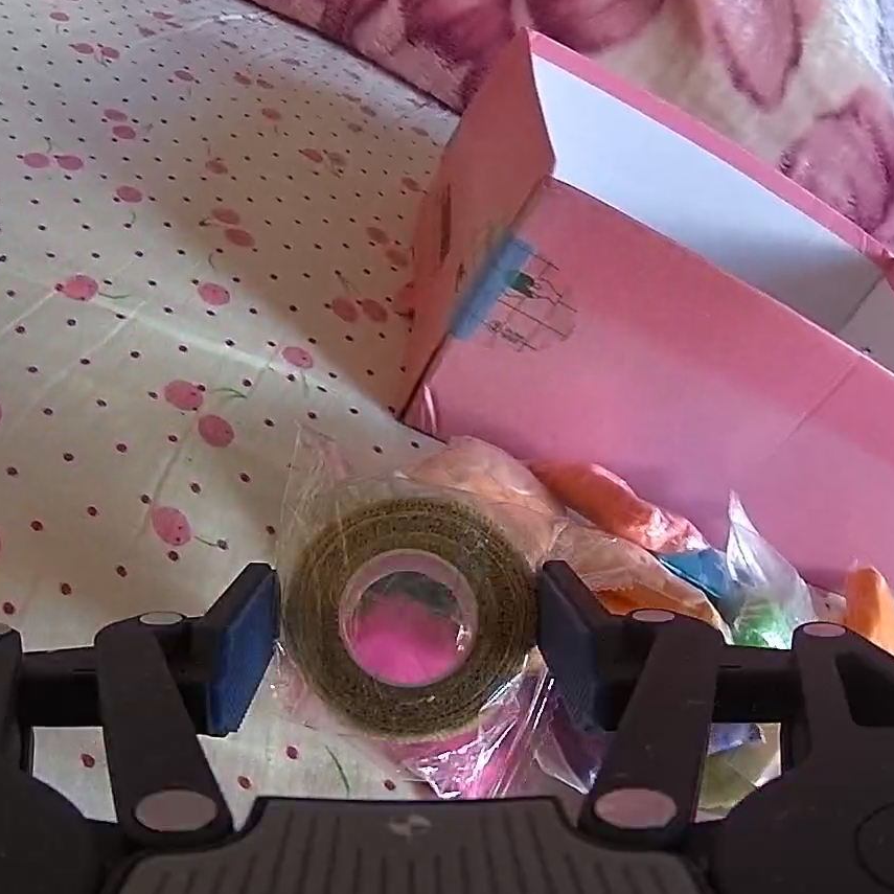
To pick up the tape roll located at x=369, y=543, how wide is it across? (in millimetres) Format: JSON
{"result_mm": 44}
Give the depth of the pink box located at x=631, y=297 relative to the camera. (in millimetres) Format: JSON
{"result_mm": 235}
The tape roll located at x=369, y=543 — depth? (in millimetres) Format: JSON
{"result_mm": 145}
